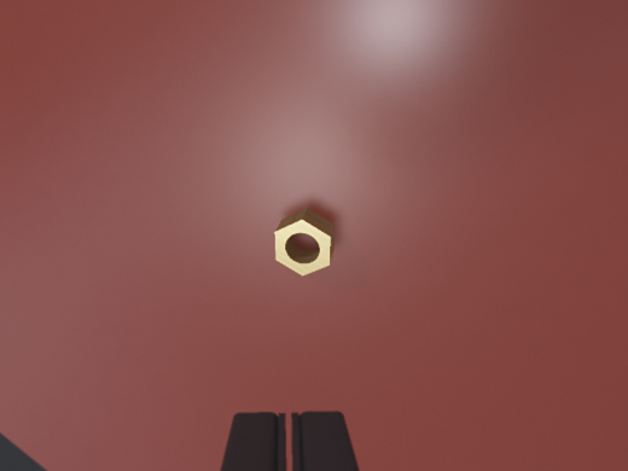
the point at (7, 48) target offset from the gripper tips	left: 10 cm / up: 6 cm / forward: 12 cm
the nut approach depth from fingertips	10 cm
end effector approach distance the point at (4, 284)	13 cm
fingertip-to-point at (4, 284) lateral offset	left: 13 cm
